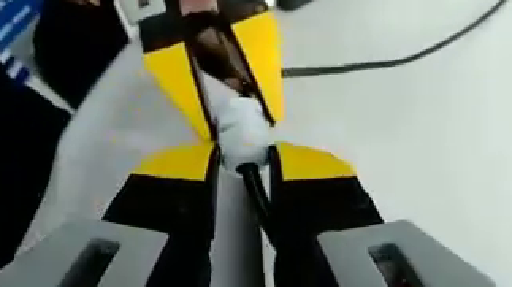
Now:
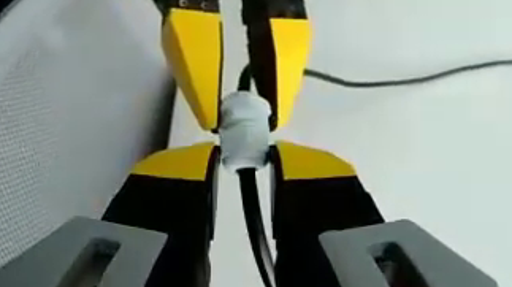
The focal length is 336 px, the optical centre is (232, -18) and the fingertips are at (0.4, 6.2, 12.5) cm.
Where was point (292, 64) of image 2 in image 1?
[264, 58]
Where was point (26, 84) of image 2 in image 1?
[105, 176]
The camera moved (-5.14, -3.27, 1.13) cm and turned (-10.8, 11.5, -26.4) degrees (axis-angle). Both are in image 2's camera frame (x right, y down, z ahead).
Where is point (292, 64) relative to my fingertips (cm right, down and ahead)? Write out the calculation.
In image 1: (264, 58)
Lens distortion: small
Corrected for the turn = (264, 58) rotated by (10.8, -11.5, 26.4) degrees = (176, -13)
Shift in x = 176 - 292 = -116 px
Pixels from centre = 176 - 232 = -56 px
Depth = (focal length * move right - pixels from centre * move ahead) / shift = (336 * (-5.14) - (-56) * 1.13) / (-116) = (-1727.04 - (-63.28)) / (-116) = -1663.76 / (-116) = 14.3 cm
Right of the camera: about 2.7 cm
Down from the camera: about 3.6 cm
From the fingertips = (right, down, depth) - fingertips = (2.7, 3.6, 14.3) - (0.4, 6.2, 12.5) = (2.3, -2.6, 1.8) cm
Between the fingers? no
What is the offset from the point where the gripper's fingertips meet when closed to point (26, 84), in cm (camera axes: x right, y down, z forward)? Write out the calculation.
In image 1: (105, 176)
Lens distortion: too large to triangulate
Depth by eye: about 22.8 cm
Right of the camera: about -16.9 cm
Down from the camera: about 8.4 cm
From the fingertips = (right, down, depth) - fingertips = (-16.9, 8.4, 22.8) - (0.4, 6.2, 12.5) = (-17.3, 2.2, 10.3) cm
Between the fingers? no
